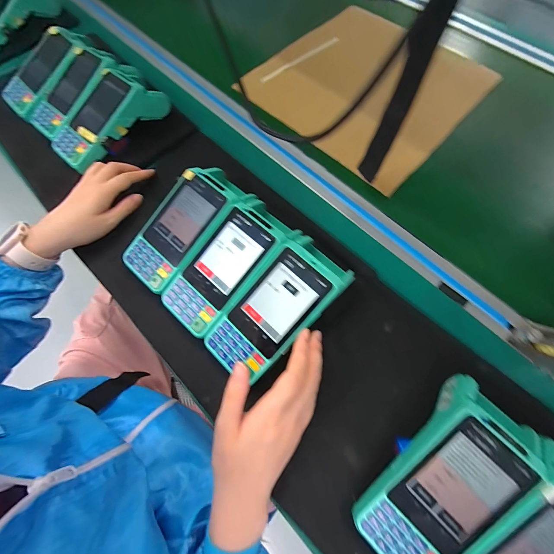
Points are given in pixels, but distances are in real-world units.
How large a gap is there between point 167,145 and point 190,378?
0.360 metres

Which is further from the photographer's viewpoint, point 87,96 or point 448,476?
point 87,96

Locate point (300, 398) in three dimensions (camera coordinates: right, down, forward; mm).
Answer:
(21, 107, 247)

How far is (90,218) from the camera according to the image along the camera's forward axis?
14.01 inches

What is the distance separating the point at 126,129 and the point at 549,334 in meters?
0.618

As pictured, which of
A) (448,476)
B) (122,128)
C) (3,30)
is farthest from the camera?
(3,30)

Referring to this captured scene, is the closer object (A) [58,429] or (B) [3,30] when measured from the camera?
(A) [58,429]

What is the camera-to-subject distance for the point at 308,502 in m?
0.269

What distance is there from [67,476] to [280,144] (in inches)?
18.46

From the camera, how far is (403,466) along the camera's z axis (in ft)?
0.805

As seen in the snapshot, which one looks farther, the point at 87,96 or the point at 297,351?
the point at 87,96

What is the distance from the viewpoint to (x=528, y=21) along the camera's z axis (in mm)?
261

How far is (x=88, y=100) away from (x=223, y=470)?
20.83 inches

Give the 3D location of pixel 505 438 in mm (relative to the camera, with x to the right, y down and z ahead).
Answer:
(188, 133, 230)

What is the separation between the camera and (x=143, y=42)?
0.574 m

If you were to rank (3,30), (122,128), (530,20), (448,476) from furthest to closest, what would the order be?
(3,30) > (122,128) > (530,20) > (448,476)

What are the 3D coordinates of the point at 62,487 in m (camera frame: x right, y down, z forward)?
(-0.156, 0.153, 0.204)

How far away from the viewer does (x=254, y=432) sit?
23.4 cm

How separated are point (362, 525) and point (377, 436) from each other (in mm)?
73

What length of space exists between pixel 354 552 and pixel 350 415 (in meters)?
0.112

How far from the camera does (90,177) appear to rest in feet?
1.222

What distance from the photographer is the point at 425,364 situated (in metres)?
0.300

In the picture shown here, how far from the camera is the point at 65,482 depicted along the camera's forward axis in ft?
0.680
